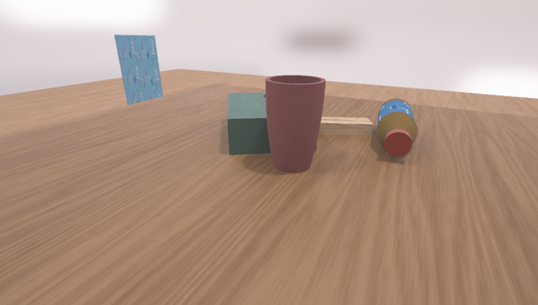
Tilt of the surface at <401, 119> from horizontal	22 degrees
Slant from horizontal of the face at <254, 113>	0 degrees
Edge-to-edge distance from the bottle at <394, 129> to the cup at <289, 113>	3.2 inches
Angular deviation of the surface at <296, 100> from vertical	2 degrees
